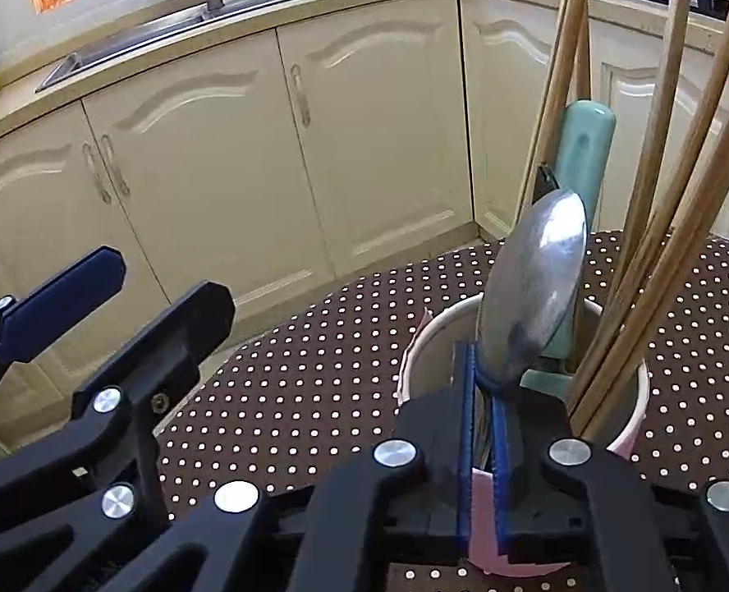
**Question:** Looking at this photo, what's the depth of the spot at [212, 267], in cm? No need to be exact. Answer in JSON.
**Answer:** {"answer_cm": 115}

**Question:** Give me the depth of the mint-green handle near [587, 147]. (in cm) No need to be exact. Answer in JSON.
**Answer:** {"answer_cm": 14}

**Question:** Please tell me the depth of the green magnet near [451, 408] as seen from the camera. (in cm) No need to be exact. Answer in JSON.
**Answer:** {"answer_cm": null}

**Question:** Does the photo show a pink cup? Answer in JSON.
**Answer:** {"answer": true}

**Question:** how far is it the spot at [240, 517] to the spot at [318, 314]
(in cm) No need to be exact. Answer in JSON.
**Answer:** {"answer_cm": 27}

